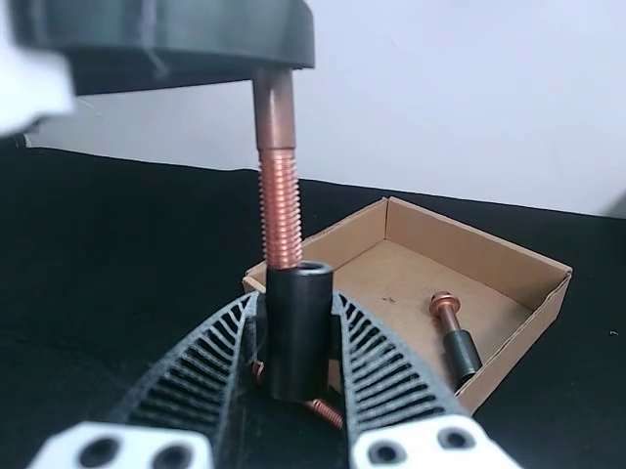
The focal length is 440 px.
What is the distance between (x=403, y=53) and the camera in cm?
42.1

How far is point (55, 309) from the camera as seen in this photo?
391mm

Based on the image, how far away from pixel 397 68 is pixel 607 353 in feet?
0.970

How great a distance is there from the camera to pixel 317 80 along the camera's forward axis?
1.546ft

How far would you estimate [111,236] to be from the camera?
1.635ft

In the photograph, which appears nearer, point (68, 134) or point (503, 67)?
point (503, 67)

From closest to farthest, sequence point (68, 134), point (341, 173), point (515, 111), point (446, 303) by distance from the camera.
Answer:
point (446, 303), point (515, 111), point (341, 173), point (68, 134)

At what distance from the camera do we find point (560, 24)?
1.181 feet

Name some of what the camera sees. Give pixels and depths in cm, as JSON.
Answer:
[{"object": "black sleeve", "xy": [296, 332], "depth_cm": 12.1}, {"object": "box", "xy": [410, 263], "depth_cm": 38.5}]

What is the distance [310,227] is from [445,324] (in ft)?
0.656

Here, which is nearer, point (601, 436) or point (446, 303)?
point (601, 436)

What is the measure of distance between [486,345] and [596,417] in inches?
2.84

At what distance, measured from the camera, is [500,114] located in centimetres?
41.0

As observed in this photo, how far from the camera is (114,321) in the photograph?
0.369 metres

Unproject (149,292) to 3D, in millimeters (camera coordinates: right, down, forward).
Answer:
(-144, 58, 401)

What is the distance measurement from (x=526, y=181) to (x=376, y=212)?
15.5 cm

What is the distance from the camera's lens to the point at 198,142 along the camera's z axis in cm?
58.0

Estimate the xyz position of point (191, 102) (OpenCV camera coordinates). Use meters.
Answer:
(-0.145, -0.156, 0.549)
